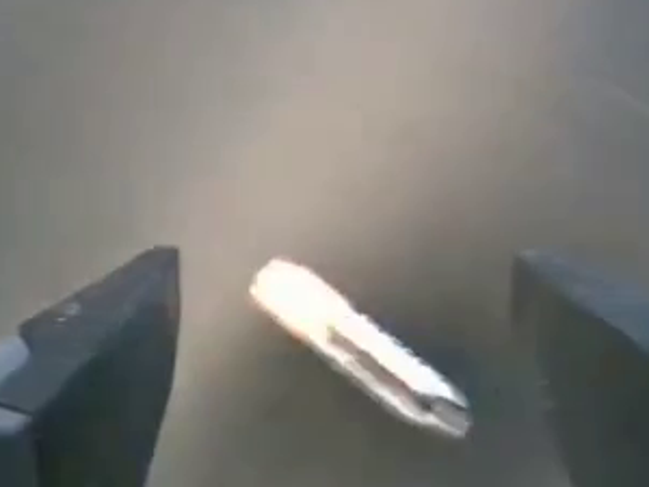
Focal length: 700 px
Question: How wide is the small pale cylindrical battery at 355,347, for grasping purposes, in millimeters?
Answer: 14 millimeters

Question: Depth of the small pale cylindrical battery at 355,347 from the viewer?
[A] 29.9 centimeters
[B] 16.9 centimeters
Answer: [B]

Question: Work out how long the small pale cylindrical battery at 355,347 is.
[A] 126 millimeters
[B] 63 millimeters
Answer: [B]

